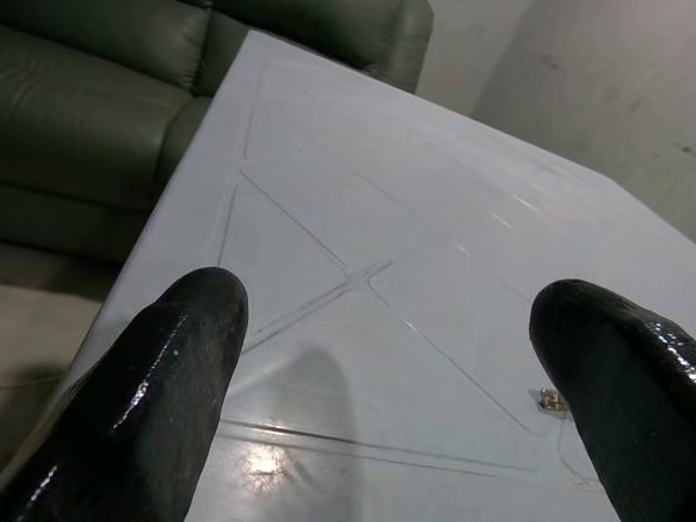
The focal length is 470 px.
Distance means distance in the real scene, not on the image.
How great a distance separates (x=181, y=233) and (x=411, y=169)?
27.5 centimetres

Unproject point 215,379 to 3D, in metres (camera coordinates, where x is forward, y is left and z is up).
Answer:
(0.086, 0.023, -0.021)

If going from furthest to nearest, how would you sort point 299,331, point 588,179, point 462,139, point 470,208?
point 588,179
point 462,139
point 470,208
point 299,331

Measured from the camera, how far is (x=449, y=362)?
0.690ft

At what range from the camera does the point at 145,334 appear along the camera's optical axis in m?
0.071

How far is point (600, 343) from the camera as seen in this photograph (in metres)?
0.079

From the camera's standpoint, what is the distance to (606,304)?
82 mm

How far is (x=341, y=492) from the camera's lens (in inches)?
5.27

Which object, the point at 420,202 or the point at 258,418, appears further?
the point at 420,202

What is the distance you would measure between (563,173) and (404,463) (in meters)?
0.710

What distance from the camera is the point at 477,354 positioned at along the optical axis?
0.736 feet

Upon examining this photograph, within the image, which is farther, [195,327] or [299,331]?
[299,331]

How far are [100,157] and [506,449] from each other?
36.26 inches

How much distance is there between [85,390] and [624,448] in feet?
0.258

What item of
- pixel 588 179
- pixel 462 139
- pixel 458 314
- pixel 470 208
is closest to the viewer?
pixel 458 314

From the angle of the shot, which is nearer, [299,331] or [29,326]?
[299,331]

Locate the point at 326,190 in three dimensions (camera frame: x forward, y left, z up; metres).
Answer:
(0.319, 0.013, 0.046)

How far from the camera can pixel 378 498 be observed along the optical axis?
0.137 m

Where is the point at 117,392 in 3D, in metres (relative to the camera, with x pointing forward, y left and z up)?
(0.062, 0.029, -0.017)

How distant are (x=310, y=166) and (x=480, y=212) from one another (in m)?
0.163

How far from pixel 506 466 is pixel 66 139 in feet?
3.115

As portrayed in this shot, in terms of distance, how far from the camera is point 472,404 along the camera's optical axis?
192 mm

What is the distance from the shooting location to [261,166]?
1.016 feet
